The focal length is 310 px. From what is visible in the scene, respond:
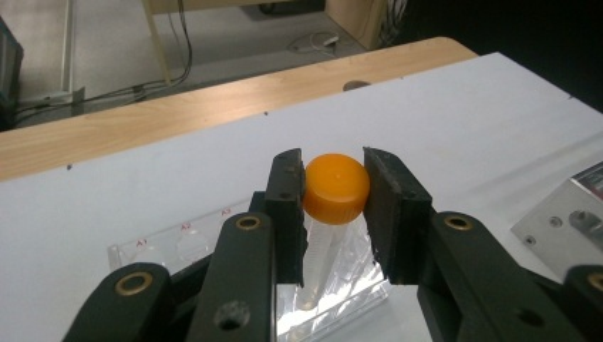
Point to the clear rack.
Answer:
(192, 238)

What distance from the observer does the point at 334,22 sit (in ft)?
6.997

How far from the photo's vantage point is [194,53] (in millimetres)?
1744

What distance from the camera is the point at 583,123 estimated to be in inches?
15.00

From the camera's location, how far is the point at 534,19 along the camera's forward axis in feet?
2.823

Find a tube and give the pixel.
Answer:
(336, 187)

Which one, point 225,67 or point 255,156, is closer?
point 255,156

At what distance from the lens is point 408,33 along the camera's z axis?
4.420 ft

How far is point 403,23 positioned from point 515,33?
54.7 centimetres

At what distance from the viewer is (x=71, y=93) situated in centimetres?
145.2

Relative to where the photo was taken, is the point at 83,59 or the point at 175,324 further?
the point at 83,59

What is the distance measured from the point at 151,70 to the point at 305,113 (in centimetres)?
155.5

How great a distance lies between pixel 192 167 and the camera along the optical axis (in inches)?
11.69

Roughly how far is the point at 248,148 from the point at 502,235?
24.9 centimetres

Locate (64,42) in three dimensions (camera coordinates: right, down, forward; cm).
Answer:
(-135.0, -73.7, 174.8)

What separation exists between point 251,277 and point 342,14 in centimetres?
226.5

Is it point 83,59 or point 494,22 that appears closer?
point 494,22

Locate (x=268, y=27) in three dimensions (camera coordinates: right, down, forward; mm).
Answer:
(-216, -934, 2008)

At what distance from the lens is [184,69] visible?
161.0 centimetres
